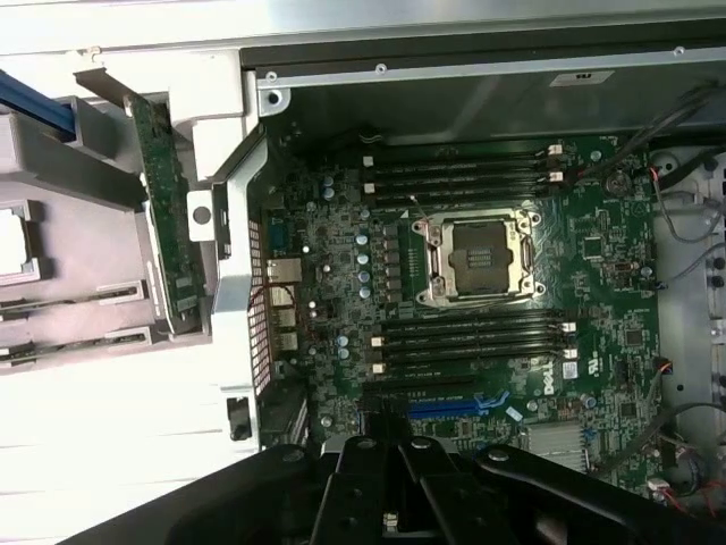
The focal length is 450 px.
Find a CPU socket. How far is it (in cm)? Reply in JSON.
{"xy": [480, 250], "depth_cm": 35.2}
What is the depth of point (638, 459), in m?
0.361
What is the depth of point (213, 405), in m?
0.368
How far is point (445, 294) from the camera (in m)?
0.352
